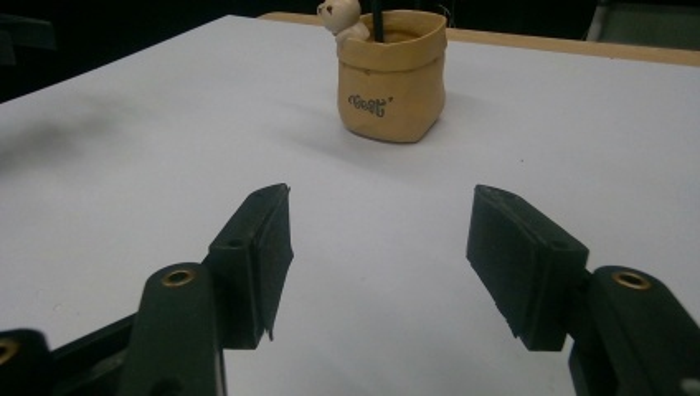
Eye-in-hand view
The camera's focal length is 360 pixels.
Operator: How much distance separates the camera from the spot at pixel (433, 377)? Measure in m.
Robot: About 0.150 m.
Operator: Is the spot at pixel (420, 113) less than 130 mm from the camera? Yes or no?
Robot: No.
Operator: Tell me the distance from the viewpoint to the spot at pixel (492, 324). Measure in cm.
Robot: About 16.3 cm.
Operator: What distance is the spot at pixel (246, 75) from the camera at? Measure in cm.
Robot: About 42.8 cm.
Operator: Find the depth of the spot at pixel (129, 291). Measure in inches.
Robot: About 8.1 in.
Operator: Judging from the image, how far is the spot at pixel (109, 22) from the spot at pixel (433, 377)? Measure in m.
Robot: About 0.925 m.
